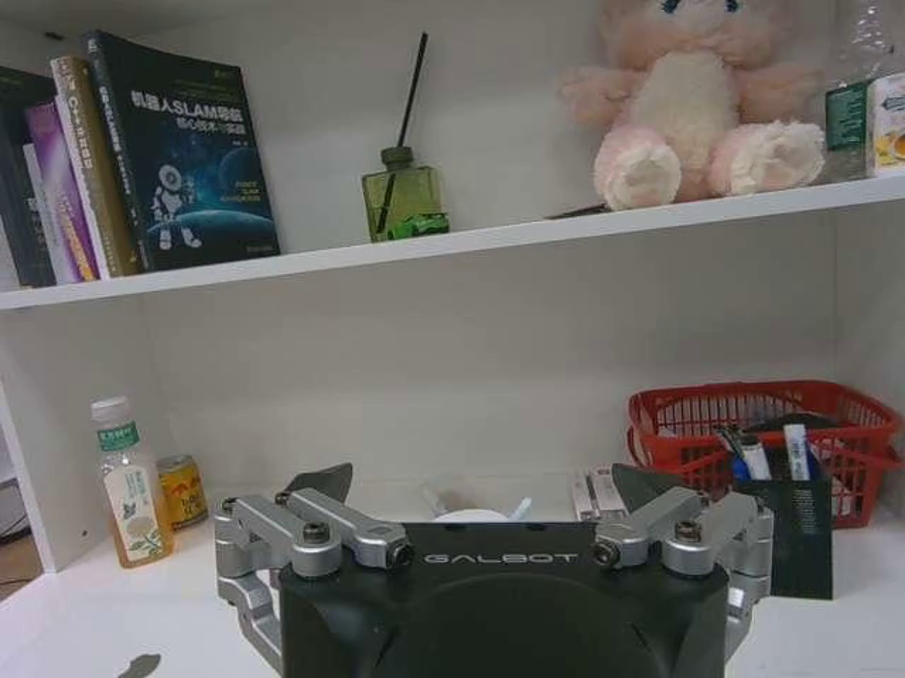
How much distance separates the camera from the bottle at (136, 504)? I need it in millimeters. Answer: Roughly 655 mm.
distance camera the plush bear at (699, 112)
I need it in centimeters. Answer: It's roughly 54 cm from the lens.
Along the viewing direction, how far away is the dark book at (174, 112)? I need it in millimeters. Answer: The dark book at (174, 112) sits about 654 mm away.
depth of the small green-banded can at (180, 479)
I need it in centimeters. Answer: Looks like 74 cm.
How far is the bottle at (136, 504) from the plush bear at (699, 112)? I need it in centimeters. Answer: My estimate is 75 cm.
